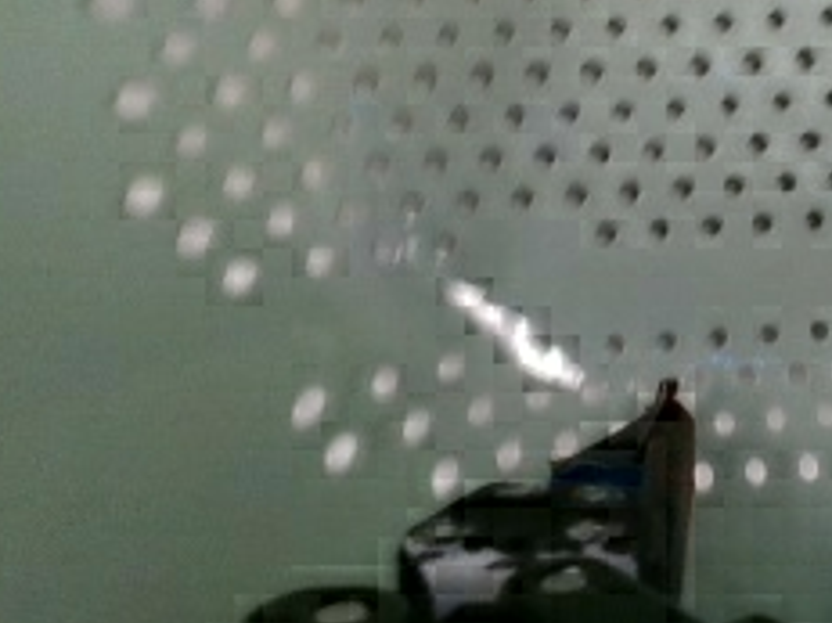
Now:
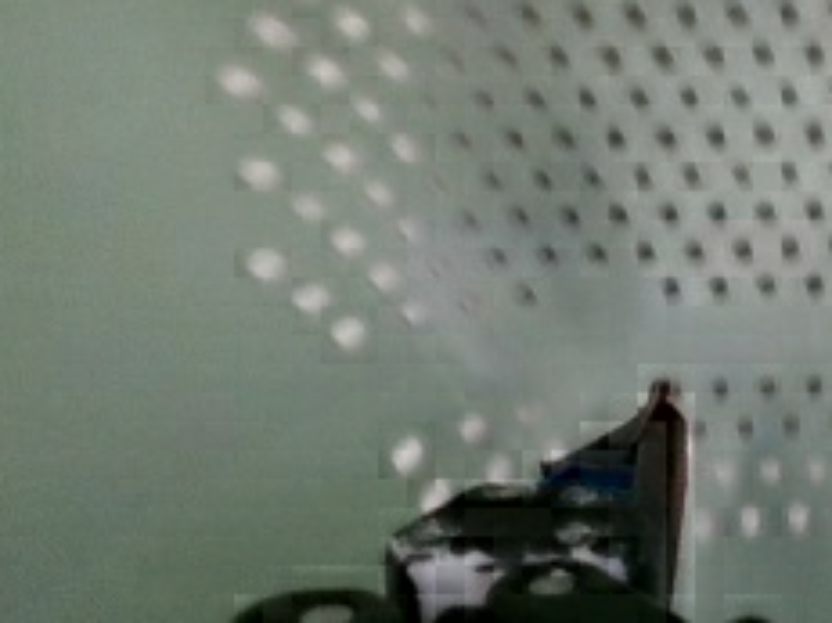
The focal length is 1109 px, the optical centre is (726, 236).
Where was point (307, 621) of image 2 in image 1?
on the gripper
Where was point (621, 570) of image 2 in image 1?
on the gripper
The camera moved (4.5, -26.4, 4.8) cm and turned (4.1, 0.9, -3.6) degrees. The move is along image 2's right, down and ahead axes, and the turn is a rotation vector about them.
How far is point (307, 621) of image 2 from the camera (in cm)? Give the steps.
Same point in image 1: it moves with the camera, so can't triangulate
Depth by eye ≈ 9.6 cm
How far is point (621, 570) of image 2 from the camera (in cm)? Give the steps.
Same point in image 1: it moves with the camera, so can't triangulate
Depth by eye ≈ 10.9 cm
